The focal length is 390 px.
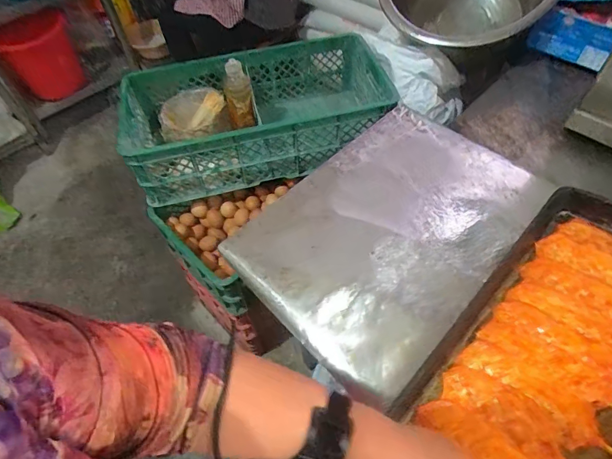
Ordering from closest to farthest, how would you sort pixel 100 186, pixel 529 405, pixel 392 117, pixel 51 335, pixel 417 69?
pixel 51 335, pixel 529 405, pixel 392 117, pixel 417 69, pixel 100 186

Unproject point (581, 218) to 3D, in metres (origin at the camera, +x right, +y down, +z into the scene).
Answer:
(0.465, -0.019, 0.672)

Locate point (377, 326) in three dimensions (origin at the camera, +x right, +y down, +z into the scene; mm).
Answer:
(108, 147, 604)

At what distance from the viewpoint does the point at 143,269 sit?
4.907 feet

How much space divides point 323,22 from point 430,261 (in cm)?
168.3

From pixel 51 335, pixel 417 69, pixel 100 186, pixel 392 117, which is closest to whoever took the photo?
pixel 51 335

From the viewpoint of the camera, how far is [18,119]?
1.70 metres

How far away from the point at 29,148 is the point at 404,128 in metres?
1.75

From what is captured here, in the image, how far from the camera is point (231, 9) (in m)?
1.86

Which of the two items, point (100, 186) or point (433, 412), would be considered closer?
point (433, 412)

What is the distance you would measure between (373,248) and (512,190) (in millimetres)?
301

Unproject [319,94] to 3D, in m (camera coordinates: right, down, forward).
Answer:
(0.041, -0.418, 1.208)

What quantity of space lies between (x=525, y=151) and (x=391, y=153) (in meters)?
0.30

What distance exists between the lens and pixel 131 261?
1.52 m

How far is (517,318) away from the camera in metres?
0.59

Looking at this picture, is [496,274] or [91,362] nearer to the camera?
[91,362]

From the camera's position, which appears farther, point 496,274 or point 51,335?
point 496,274

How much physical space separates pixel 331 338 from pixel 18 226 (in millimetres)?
1548

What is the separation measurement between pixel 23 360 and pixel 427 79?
1.07 meters

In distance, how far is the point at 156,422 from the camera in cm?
29.0

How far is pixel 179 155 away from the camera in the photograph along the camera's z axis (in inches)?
33.78

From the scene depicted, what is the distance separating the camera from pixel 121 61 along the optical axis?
6.624 feet

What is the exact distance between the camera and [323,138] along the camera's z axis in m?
0.96
